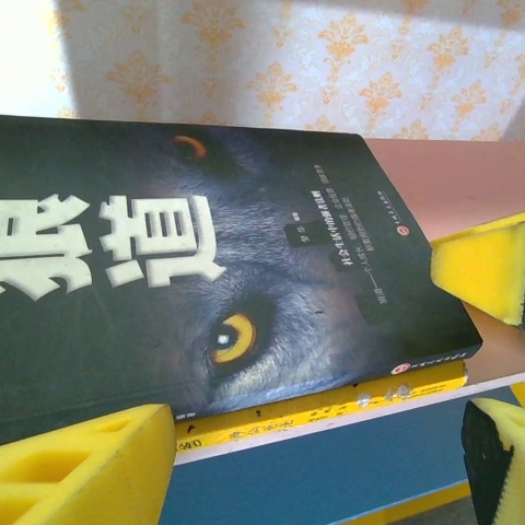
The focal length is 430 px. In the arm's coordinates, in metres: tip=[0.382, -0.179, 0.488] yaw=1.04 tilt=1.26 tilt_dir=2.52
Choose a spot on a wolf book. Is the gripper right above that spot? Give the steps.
Wolf book: at (203, 270)
Going straight down, the gripper lands at: (280, 489)
Gap right in the image ≈ -0.036 m
Gap up in the image ≈ 0.073 m
Image right, in the arm's axes = (cos(yaw), sin(yaw)) = (cos(1.04), sin(1.04)) = (0.506, 0.862)
Image up, in the arm's axes = (-sin(yaw), cos(yaw)) = (-0.862, 0.506)
Move = gap right × image right + gap up × image up = -0.036 × (0.506, 0.862) + 0.073 × (-0.862, 0.506) = (-0.081, 0.006) m
New position = tip + move = (0.382, -0.179) + (-0.081, 0.006) = (0.301, -0.173) m
Distance to move = √((-0.081)² + 0.006²) = 0.081 m
Lined up (within 0.02 m)? 0.081 ≥ 0.02, so no
